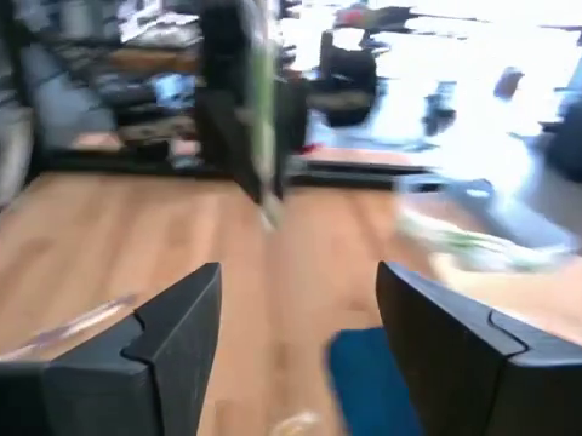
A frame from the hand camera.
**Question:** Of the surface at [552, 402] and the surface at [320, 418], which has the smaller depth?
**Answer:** the surface at [552, 402]

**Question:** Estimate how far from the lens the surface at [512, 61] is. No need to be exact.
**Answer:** about 3627 millimetres

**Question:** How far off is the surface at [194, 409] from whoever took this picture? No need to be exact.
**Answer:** about 82 millimetres

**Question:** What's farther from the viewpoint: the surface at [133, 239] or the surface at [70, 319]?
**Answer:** the surface at [133, 239]

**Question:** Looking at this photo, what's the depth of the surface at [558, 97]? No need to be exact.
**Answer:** about 3571 millimetres

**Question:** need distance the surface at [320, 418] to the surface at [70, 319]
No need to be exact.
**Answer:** about 261 millimetres

